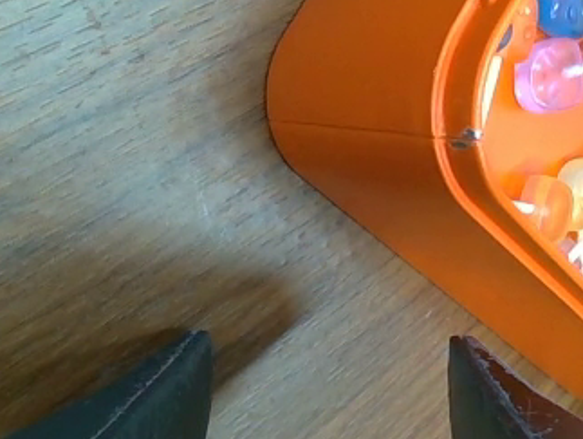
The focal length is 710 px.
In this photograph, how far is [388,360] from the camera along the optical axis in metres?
0.19

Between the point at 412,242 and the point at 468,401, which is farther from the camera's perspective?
the point at 412,242

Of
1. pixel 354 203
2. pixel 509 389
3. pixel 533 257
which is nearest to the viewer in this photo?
pixel 509 389

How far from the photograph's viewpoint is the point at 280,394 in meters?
0.17

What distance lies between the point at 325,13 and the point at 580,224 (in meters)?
0.11

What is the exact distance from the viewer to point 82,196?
0.14 m

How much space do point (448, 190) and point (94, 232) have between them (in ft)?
0.22

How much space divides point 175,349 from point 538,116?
12.5 cm

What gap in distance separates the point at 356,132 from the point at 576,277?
5.0cm

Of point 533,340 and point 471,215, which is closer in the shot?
point 471,215

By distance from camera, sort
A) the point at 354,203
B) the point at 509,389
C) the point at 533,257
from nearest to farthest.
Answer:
the point at 509,389, the point at 533,257, the point at 354,203

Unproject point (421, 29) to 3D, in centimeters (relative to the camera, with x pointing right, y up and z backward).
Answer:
(2.1, 3.1, -11.4)

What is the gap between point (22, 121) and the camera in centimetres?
12.8

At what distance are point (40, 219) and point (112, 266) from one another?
0.65 inches

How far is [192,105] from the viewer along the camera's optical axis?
144mm

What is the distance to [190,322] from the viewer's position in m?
0.15

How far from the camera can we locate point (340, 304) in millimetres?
174

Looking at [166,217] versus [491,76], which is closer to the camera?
[166,217]

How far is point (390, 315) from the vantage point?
0.18 meters

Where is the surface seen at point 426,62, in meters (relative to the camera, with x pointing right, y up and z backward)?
(0.021, 0.025, -0.109)

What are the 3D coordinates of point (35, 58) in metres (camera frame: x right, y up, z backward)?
(-0.044, 0.028, -0.127)

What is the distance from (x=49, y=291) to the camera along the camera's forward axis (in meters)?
0.14

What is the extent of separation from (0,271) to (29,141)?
0.077 feet
